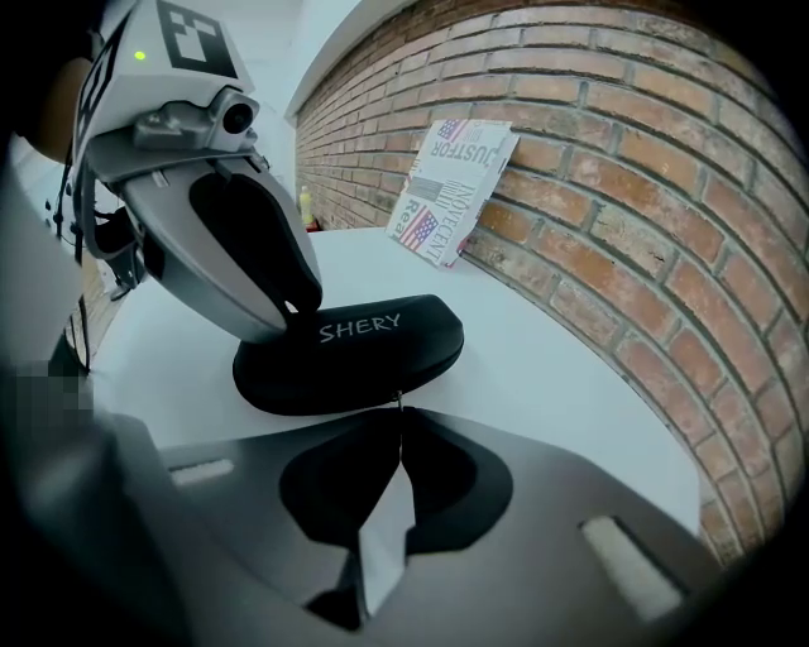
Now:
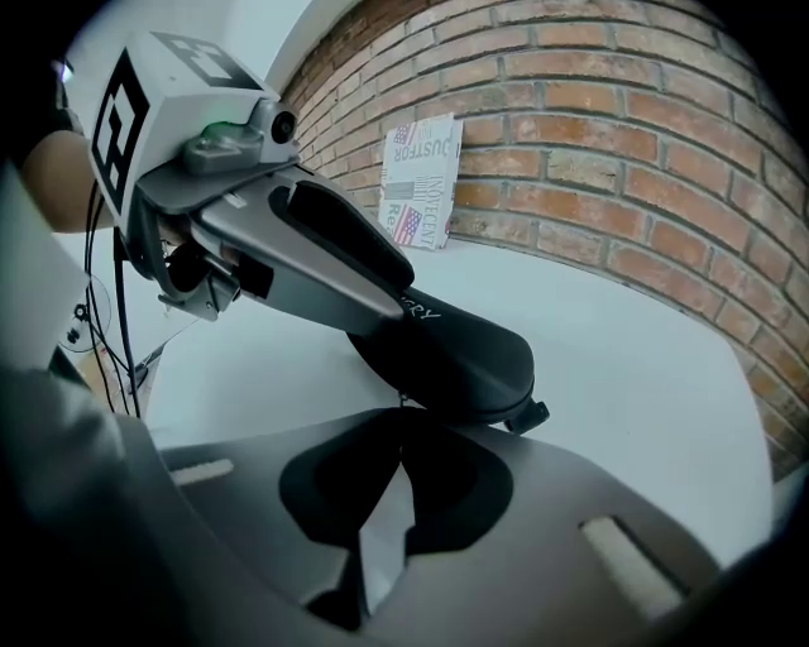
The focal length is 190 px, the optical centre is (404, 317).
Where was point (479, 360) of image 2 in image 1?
moved
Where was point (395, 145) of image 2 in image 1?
[436, 138]
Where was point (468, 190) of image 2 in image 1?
[498, 212]
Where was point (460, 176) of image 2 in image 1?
[495, 194]
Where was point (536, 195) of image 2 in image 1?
[570, 246]
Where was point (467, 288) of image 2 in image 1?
hidden
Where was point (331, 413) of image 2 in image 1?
[244, 432]
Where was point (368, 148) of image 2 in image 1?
[410, 132]
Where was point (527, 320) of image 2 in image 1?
[502, 396]
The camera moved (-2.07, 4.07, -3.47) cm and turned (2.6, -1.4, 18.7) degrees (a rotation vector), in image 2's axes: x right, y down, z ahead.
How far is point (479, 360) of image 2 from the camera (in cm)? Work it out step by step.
Same point in image 1: it moved, so can't triangulate
Estimated depth ≈ 8.3 cm
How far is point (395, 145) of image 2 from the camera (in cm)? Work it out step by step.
Same point in image 1: (436, 138)
Lens distortion: too large to triangulate
Estimated depth ≈ 32.4 cm
